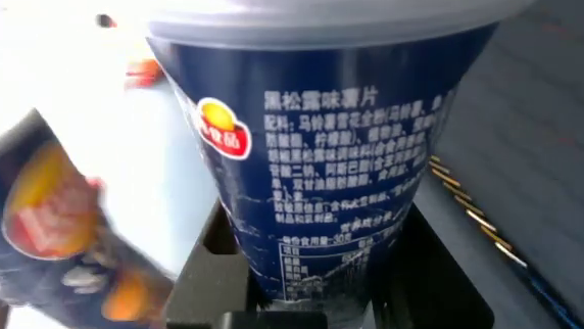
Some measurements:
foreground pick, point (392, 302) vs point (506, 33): Point (392, 302)
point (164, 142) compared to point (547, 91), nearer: Point (547, 91)
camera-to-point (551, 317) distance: 21.3 cm
